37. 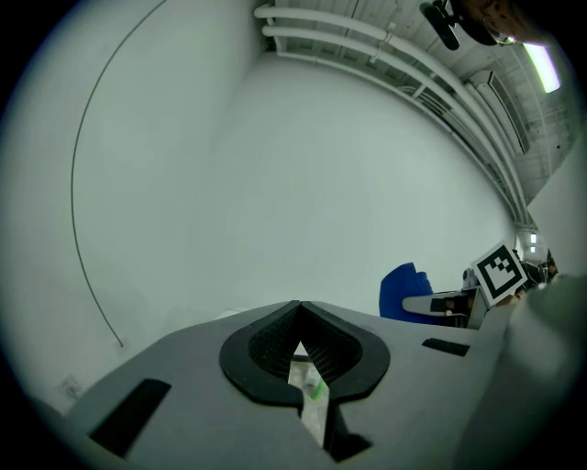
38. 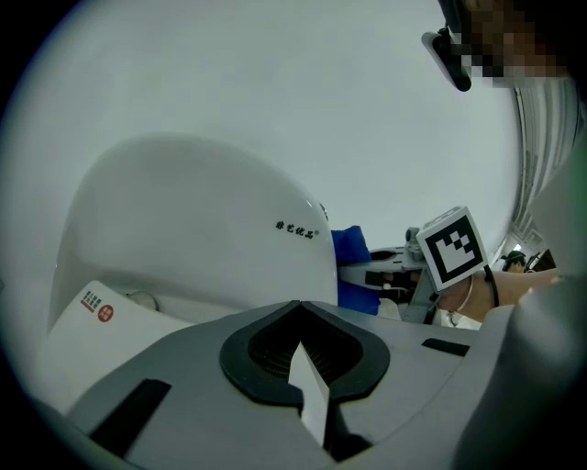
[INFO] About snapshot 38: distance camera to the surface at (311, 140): 14.2 inches
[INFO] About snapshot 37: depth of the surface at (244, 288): 34.3 inches
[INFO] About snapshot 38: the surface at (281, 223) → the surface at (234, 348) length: 4.9 inches
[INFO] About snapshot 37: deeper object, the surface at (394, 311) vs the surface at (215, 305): the surface at (215, 305)
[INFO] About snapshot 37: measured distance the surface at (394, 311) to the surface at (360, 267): 29.6 inches
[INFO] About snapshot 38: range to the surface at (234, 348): 1.9 inches
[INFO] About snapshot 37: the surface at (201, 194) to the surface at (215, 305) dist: 31.2 inches
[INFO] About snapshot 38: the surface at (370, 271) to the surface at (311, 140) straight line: 15.1 inches
